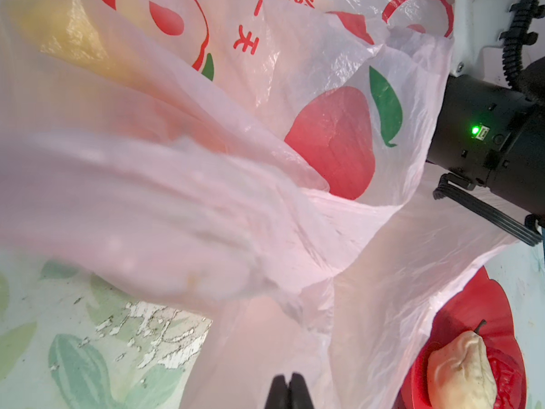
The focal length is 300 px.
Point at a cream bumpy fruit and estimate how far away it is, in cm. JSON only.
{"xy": [462, 387], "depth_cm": 31.3}
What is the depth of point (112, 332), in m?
0.18
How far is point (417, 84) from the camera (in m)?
0.17
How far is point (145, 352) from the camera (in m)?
0.19
